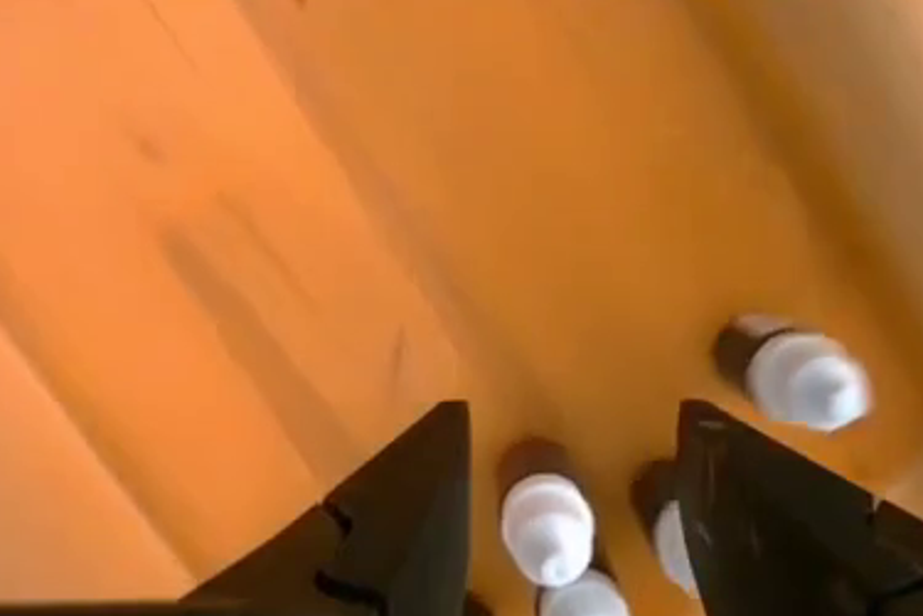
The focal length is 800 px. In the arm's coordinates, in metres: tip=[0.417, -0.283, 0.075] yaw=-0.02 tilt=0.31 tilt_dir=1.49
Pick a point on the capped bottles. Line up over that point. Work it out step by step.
Capped bottles: pixel (547, 523)
Going straight down, the gripper lands at: (546, 358)
Gap right in the image ≈ -0.002 m
Gap up in the image ≈ -0.026 m
Image right, in the arm's axes = (cos(yaw), sin(yaw)) = (cos(-0.02), sin(-0.02)) = (1.000, -0.020)
Image up, in the arm's axes = (-sin(yaw), cos(yaw)) = (0.020, 1.000)
Move = gap right × image right + gap up × image up = -0.002 × (1.000, -0.020) + (-0.026) × (0.020, 1.000) = (-0.003, -0.026) m
Target = tip + move = (0.417, -0.283) + (-0.003, -0.026) = (0.414, -0.309) m
Distance to move = √((-0.003)² + (-0.026)²) = 0.026 m
Lined up before the move (within 0.02 m)? 0.026 ≥ 0.02, so no
